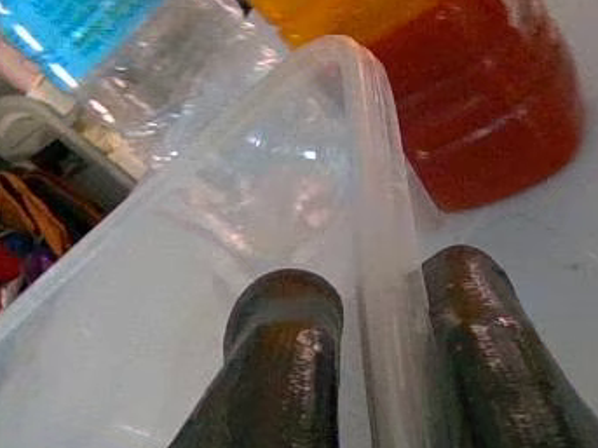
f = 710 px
The spot at (400,340) sits 8.4 cm from the camera.
The spot at (286,431) sits 6.2 cm from the camera.
The spot at (21,42) sits 21.9 cm from the camera.
The spot at (448,330) sits 7.7 cm from the camera.
The spot at (447,358) sits 7.4 cm from the camera.
The spot at (588,272) sits 15.8 cm from the camera.
